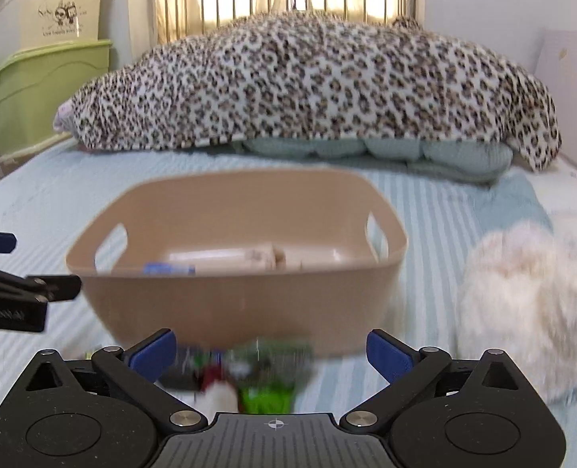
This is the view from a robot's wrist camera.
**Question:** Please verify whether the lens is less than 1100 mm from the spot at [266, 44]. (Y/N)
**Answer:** Y.

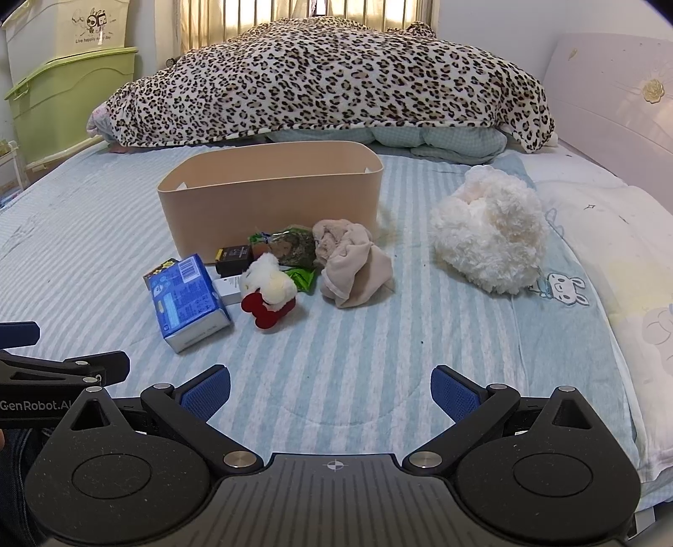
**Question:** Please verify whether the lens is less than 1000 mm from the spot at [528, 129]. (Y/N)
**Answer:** Y.

